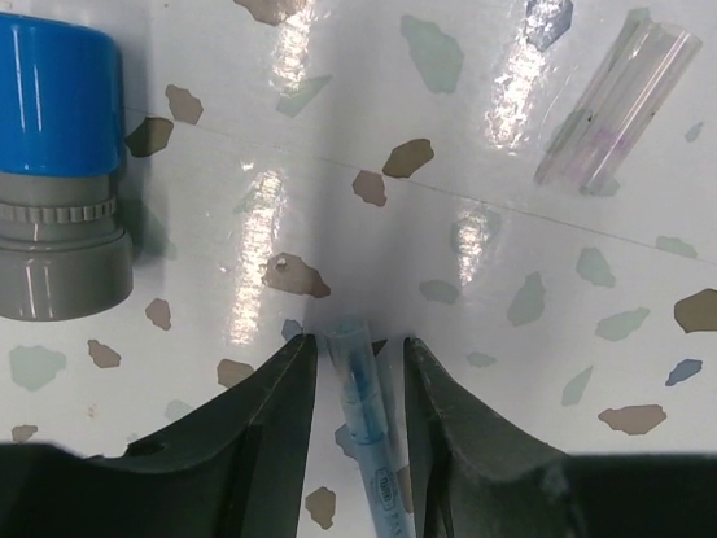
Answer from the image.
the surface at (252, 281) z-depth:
14.6 centimetres
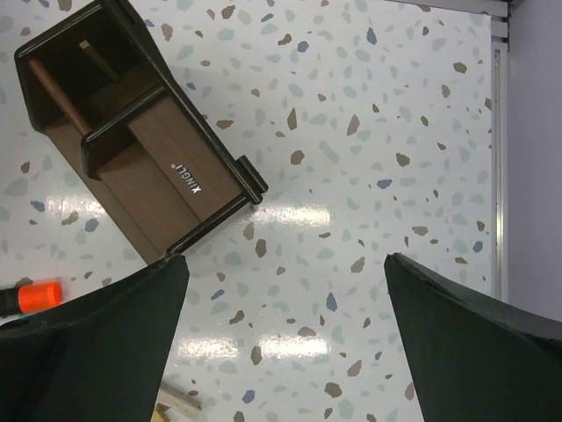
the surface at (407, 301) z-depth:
12.2 centimetres
